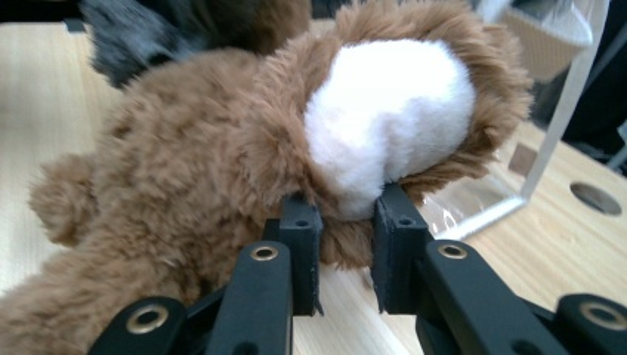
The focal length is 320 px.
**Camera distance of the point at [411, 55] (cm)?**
8.9

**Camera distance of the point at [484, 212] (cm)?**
29.2

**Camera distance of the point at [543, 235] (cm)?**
28.4

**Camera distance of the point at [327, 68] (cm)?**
8.9

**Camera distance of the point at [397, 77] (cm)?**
8.6

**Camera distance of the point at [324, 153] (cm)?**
8.8

